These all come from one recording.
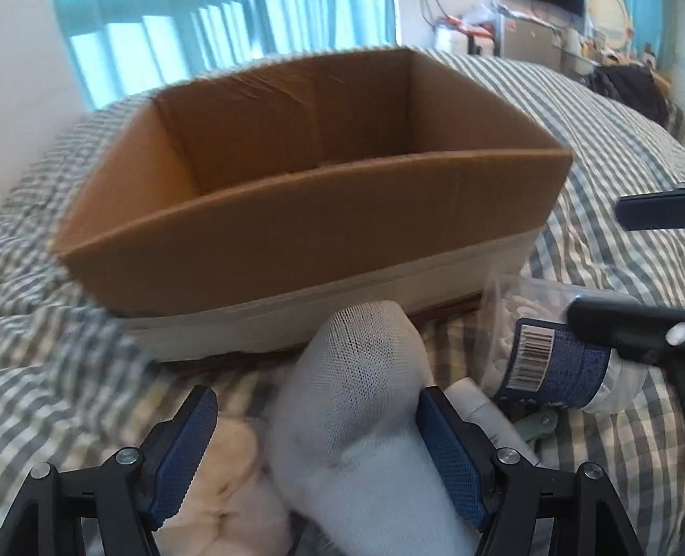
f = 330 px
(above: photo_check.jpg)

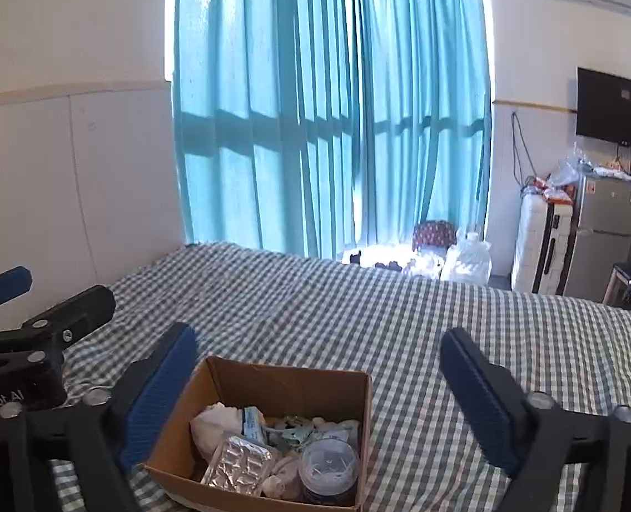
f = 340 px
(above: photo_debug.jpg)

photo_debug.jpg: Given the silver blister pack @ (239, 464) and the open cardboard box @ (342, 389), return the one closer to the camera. the silver blister pack
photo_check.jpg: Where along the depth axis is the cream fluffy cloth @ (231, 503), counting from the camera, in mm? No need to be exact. 97 millimetres
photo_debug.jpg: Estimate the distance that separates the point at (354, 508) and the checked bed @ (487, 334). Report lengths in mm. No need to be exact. 413 millimetres
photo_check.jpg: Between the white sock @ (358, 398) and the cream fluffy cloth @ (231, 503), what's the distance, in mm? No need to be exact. 70 millimetres
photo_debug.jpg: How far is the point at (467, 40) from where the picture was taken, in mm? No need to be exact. 1766 millimetres
